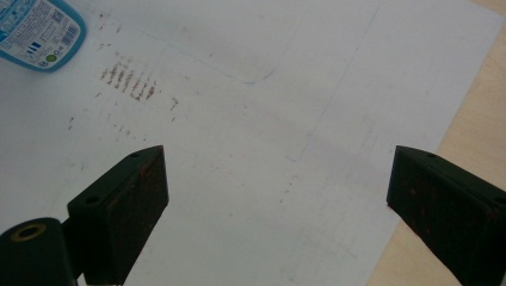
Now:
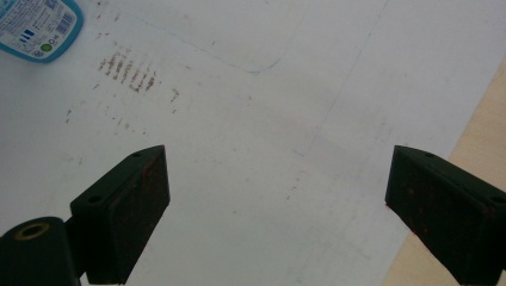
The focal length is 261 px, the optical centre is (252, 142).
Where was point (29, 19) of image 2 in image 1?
[36, 32]
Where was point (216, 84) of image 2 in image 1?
[214, 93]
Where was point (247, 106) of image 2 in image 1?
[243, 115]
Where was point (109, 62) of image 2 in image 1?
[110, 72]
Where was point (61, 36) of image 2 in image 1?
[65, 47]
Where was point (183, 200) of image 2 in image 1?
[182, 204]
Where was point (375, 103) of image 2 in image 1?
[362, 112]
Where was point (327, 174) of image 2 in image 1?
[318, 179]
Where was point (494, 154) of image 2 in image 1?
[470, 160]
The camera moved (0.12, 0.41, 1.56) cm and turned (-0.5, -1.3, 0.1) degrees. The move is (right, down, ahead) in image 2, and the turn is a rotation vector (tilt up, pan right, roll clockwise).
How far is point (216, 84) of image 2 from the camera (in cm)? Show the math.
Match in image 1: (214, 93)
Lens distortion: small
Corrected for the turn = (214, 93) rotated by (0.5, 1.3, -0.1) degrees = (220, 91)
Disparity in y = 91 − 84 = 7 px, too small to triangulate
Estimated depth ≈ 25.9 cm
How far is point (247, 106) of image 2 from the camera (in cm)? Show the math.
Match in image 1: (243, 115)
Lens distortion: small
Corrected for the turn = (243, 115) rotated by (0.5, 1.3, -0.1) degrees = (249, 113)
Disparity in y = 113 − 106 = 7 px, too small to triangulate
Estimated depth ≈ 25.3 cm
